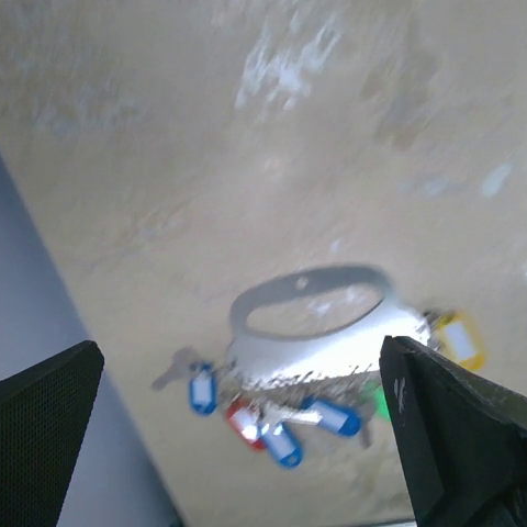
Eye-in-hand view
Where the blue-tagged key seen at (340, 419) is the reference, is the yellow tag right or left of it in the photo?
a: right
b: left
a
To get the blue-tagged key to the yellow tag, which way does it have to go in the frame: down or up?
a: down
b: up
b
Would the fingertips go beyond being level with the yellow tag if the gripper moved 24cm the way it points?
a: No
b: Yes
b
